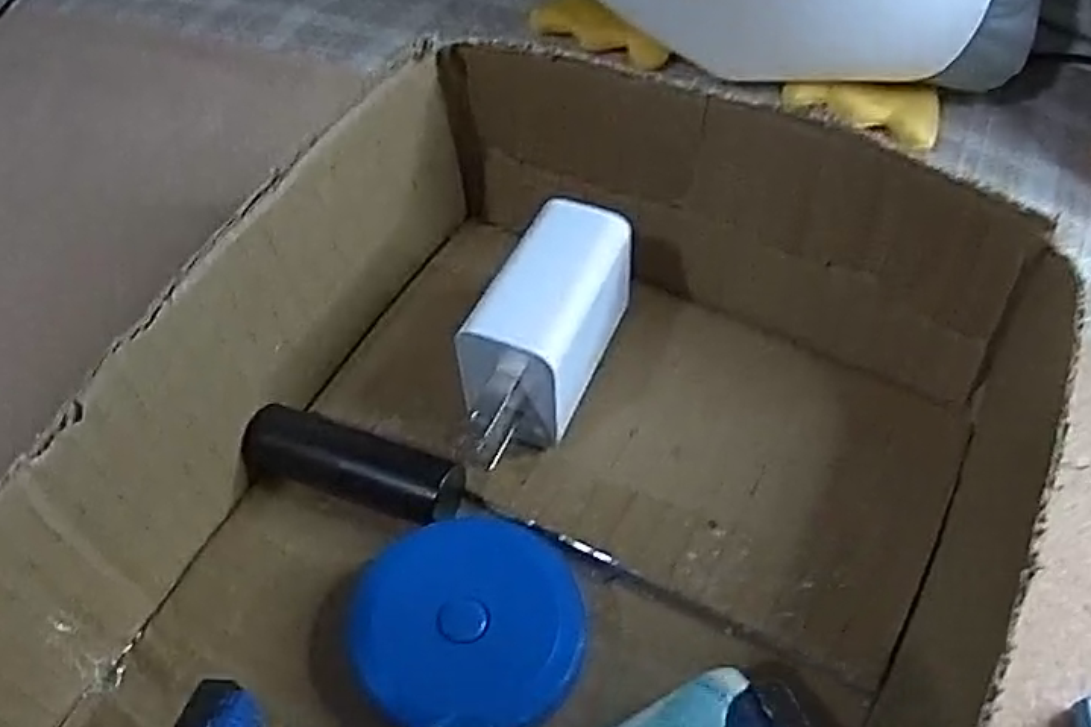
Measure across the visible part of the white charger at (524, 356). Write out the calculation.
True size ≈ 6.5 cm
Endpoints: (475, 456), (599, 206)
Size in the image = √((599 - 475)² + (456 - 206)²) = 279 px
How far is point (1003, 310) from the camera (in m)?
0.190
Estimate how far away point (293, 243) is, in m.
0.210
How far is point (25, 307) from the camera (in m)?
0.279
